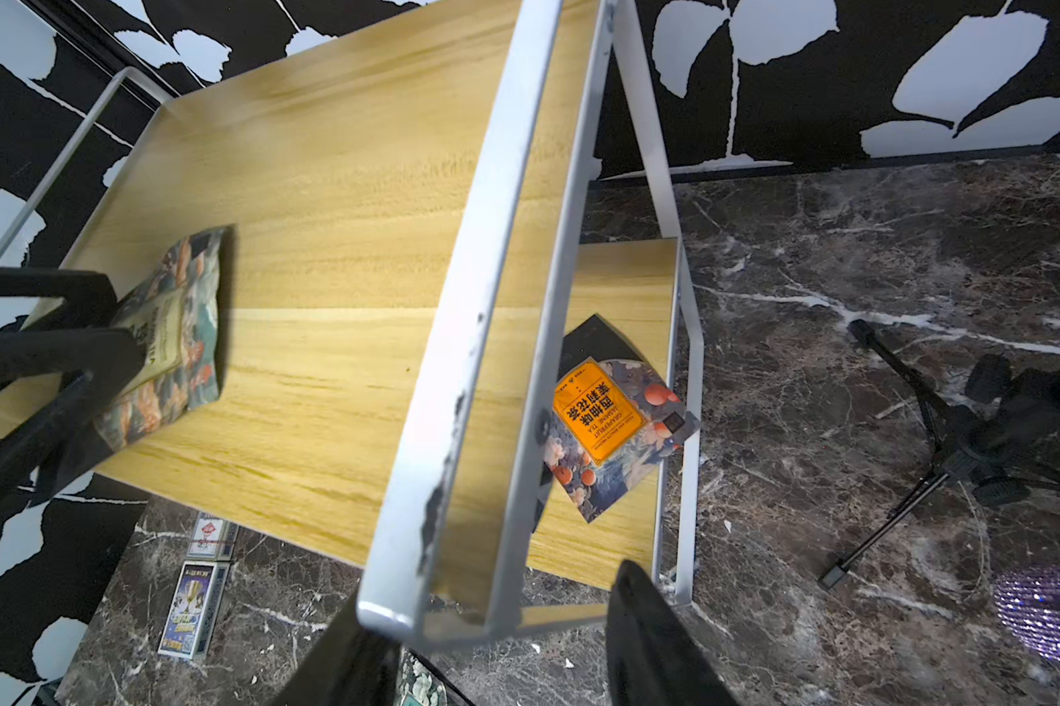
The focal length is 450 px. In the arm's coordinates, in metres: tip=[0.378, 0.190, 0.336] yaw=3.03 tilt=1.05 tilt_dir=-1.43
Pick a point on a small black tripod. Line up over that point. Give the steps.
Small black tripod: pixel (981, 449)
Where the gripper would land: (501, 577)
Offset right in the image: about 0.189 m
Offset up in the image: about 0.068 m
Image right, in the arm's axes = (cos(yaw), sin(yaw)) = (cos(3.03), sin(3.03)) = (-0.994, 0.111)
Image up, in the arm's axes = (-sin(yaw), cos(yaw)) = (-0.111, -0.994)
Move = offset right * image right + offset up * image up = 0.189 * (-0.994, 0.111) + 0.068 * (-0.111, -0.994) = (-0.195, -0.047) m
Goal = tip + move = (0.378, 0.190) + (-0.195, -0.047) = (0.183, 0.143) m
Length of the move = sqrt((-0.195)^2 + (-0.047)^2) = 0.201 m
Lined up before moving (within 0.02 m)? 0.201 >= 0.02, so no
